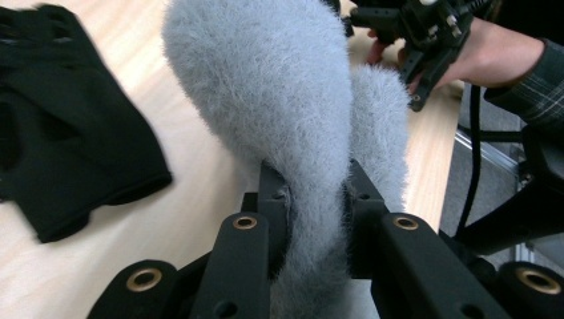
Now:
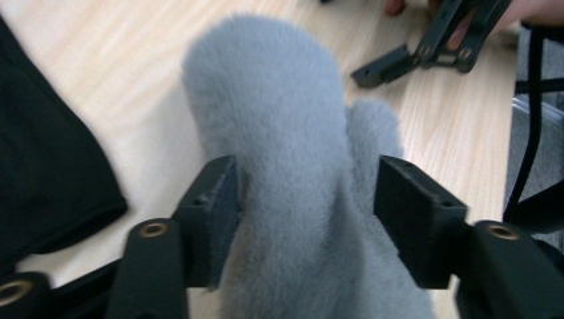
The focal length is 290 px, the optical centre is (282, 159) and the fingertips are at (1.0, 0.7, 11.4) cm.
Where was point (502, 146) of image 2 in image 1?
[444, 169]
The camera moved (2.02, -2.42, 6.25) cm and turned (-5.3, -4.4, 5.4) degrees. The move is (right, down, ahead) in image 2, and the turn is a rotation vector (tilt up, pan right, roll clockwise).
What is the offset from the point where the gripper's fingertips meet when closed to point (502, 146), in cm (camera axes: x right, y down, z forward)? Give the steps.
In image 1: (444, 169)
Lens distortion: small
With the camera's turn undone = (444, 169) rotated by (5.3, 4.4, -5.4) degrees = (474, 125)
Disparity in x = 474 − 502 = -28 px
Pixels from centre = 474 − 282 = 192 px
Depth = (focal length × move right − pixels from centre × move ahead) / disparity = (290 × 2.02 − 192 × 6.25) / (-28) = (585.8 − 1200) / (-28) = -614.2 / (-28) = 21.9 cm
Right of the camera ≈ 16.8 cm
Down from the camera ≈ -1.0 cm
Offset = (right, down, depth) − fingertips = (16.8, -1.0, 21.9) − (1.0, 0.7, 11.4) = (15.8, -1.7, 10.5) cm
Is that point where the fingertips would close? no
